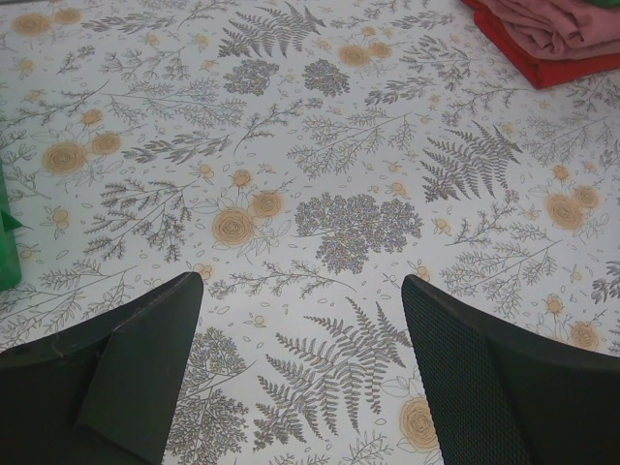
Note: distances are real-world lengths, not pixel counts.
The distance from point <247, 83> to point <601, 62> is 48.0 centimeters.
The additional distance from the camera to point <456, 43>, beyond point <204, 297>, is 19.6 centimeters.
Measured from the camera, point <247, 83> is 44.4 centimeters away.
From the viewpoint of this photo, point <353, 64> is 48.1 centimeters away.
The distance between the camera and point <601, 62> comes out to 51.2 centimeters.
Point <163, 39> appears at a camera distance of 45.7 centimeters.
Point <344, 142> has a depth from the camera of 42.4 centimeters.
The distance separating point <163, 39> and point <344, 142> is roughly 25.7 centimeters.
